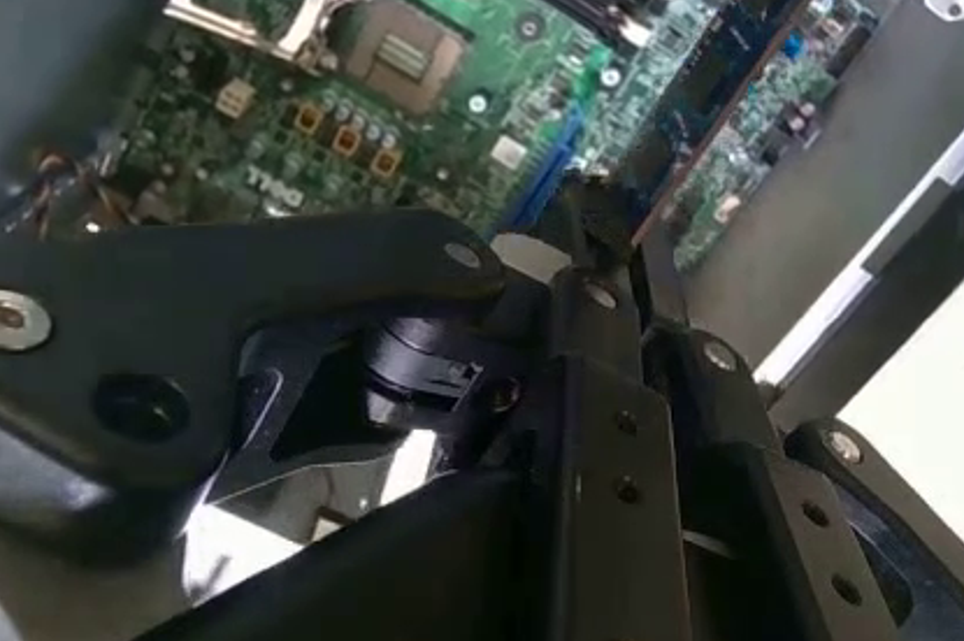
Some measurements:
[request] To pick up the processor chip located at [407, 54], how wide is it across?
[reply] It's about 4.0 centimeters across.
